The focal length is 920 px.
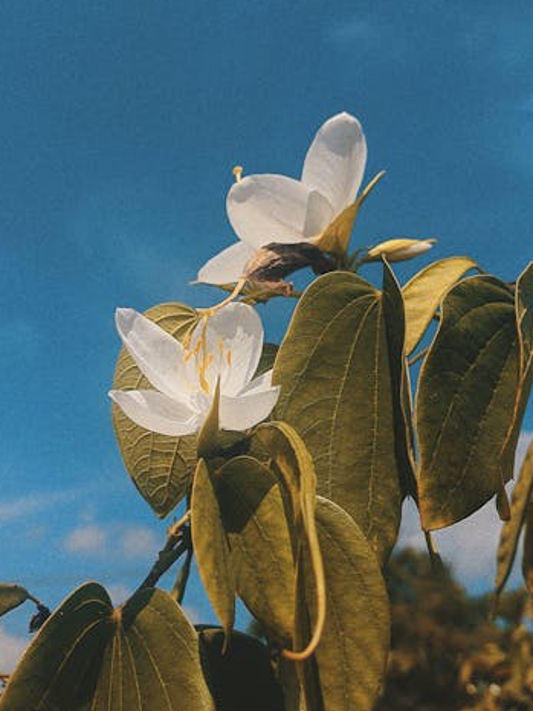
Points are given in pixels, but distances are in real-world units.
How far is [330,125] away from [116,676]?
0.31 metres

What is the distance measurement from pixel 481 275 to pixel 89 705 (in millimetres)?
267

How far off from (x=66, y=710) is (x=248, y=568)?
0.10 m

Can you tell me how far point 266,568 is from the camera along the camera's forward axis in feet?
1.20

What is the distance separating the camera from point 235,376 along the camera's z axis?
1.58 ft

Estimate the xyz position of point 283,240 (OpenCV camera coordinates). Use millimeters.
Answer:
(10, -66, 523)

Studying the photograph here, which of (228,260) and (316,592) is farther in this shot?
(228,260)

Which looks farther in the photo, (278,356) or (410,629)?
(410,629)

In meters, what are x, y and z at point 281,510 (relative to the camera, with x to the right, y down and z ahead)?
(0.01, 0.06, 0.37)

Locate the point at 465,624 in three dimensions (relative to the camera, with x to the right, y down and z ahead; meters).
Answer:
(1.21, 1.64, 5.59)

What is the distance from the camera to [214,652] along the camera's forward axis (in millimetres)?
435

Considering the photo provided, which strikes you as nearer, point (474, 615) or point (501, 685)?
point (501, 685)

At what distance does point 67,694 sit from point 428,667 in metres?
3.99

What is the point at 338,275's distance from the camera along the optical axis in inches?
17.5

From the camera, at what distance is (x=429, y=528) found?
0.38m

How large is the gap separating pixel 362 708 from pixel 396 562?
6280 millimetres

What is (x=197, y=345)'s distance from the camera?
0.49 m

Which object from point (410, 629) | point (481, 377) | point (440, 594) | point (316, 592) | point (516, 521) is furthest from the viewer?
point (440, 594)

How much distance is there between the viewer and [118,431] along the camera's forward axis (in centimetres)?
54

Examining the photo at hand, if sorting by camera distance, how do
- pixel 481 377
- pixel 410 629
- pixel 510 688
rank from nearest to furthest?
pixel 481 377 → pixel 510 688 → pixel 410 629

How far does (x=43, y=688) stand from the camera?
378 millimetres

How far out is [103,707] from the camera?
39 centimetres

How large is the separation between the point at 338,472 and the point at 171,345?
0.42 feet
